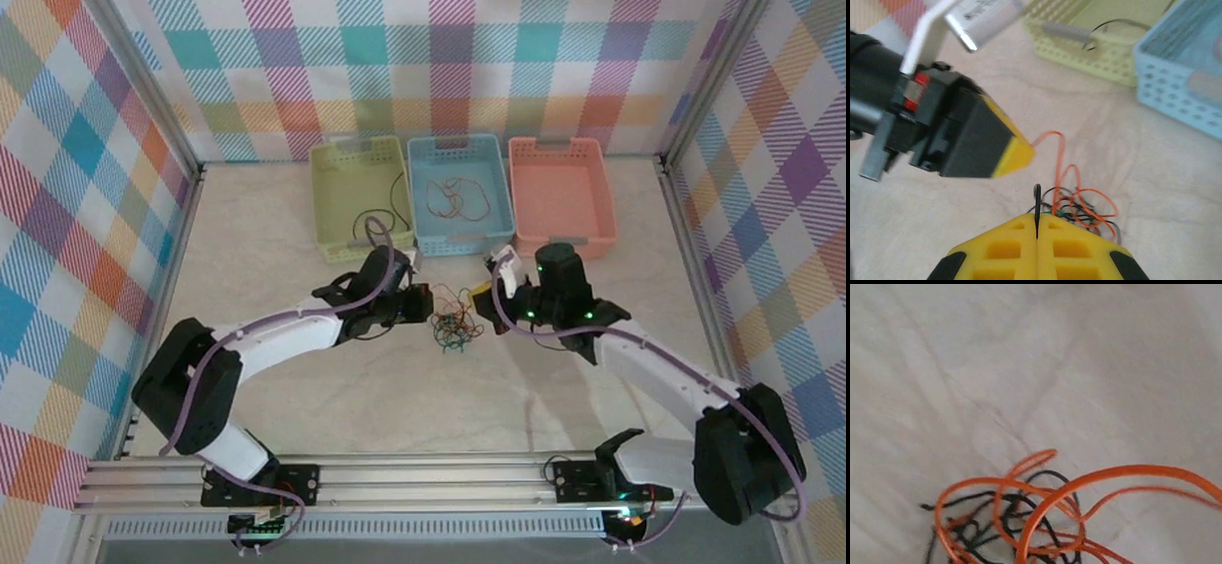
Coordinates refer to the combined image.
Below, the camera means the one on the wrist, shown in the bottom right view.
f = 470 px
**Question:** Give the 3D distance separating pixel (940,502) and pixel (1038,475). (Unit: metres) Roughly is fine. Reply in plain English.
**Answer:** About 0.05 m.

**Question:** Find the distance between pixel (940,420) and pixel (1084,403). (Unit: metres) Roughly is fine. Reply in plain English.
**Answer:** Just about 0.08 m.

**Question:** 0.09 m: is pixel (1038,475) farther than that from the camera? Answer yes or no.
**Answer:** Yes.

**Question:** Need the farther of pixel (1052,337) and pixel (940,502) from the camera. Reply in plain English.
**Answer:** Pixel (1052,337) sits farther back.

**Question:** Let me know whether pixel (1008,351) is farther from the camera than 0.5 m. Answer yes or no.
**Answer:** No.

